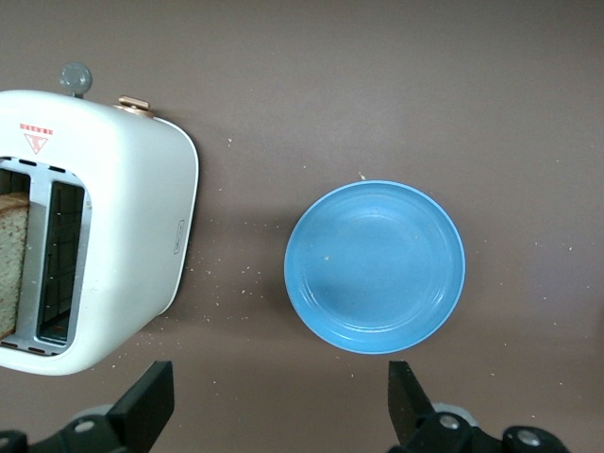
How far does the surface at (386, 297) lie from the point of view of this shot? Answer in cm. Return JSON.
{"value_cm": 42.8}

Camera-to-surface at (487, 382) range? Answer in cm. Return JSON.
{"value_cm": 44.7}

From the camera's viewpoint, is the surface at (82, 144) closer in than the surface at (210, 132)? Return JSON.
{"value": true}

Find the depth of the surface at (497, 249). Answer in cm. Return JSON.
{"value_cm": 42.0}

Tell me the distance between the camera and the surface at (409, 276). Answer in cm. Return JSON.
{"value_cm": 42.2}

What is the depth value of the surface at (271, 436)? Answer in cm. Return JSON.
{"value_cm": 47.2}

